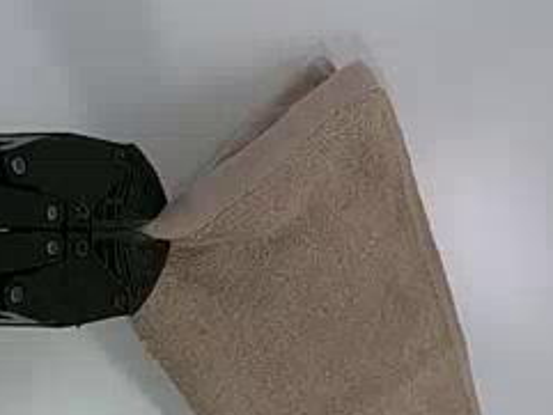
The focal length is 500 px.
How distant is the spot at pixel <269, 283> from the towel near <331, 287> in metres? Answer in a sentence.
A straight line from the towel near <331, 287> to the spot at pixel <269, 283> would be 0.040 m long.

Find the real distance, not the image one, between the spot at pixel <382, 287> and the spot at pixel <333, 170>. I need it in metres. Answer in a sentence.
The 3D distance between the spot at pixel <382, 287> and the spot at pixel <333, 170> comes to 0.087 m.

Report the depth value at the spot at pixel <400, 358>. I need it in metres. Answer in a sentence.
The distance from the camera to the spot at pixel <400, 358> comes out to 0.331 m.

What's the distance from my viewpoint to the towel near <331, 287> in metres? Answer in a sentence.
The camera is separated from the towel near <331, 287> by 0.301 m.

